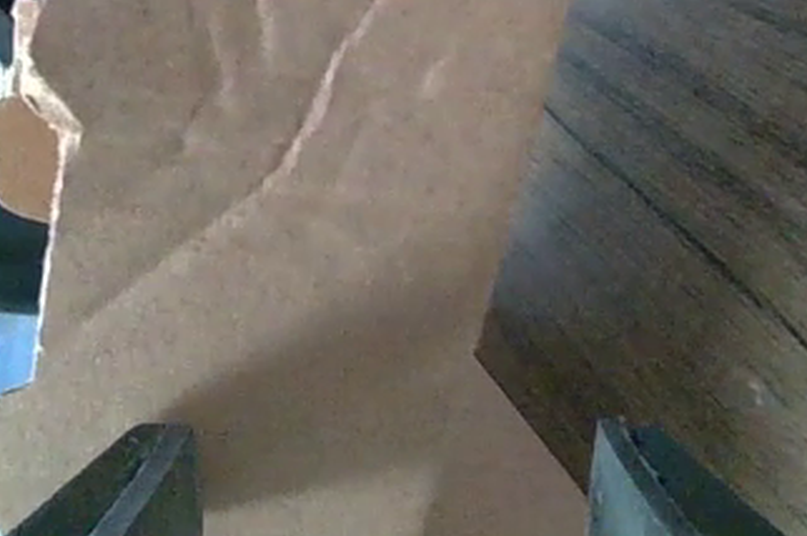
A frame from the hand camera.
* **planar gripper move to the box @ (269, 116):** Left 12 millimetres, up 33 millimetres
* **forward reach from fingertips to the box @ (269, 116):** 14 millimetres
